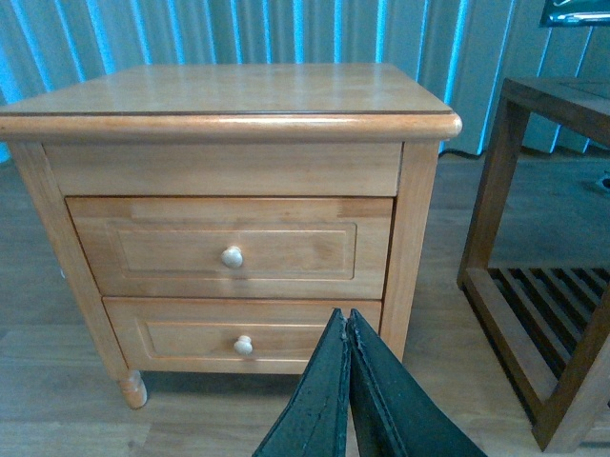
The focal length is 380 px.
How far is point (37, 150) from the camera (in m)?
0.39
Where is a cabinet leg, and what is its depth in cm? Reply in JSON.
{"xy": [132, 386], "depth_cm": 61.2}
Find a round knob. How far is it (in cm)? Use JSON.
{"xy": [242, 347], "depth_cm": 52.5}
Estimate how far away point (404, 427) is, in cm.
6.1
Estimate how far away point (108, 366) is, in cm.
57.9
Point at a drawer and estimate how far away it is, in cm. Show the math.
Location: (306, 248)
Edges: (83, 248), (387, 248)
Size in pixels = 387 - 83 = 304 px
Real size ≈ 37.0 cm
Distance = focal length × real size / size in pixels = 380 × 37.0 / 304 = 46.2 cm
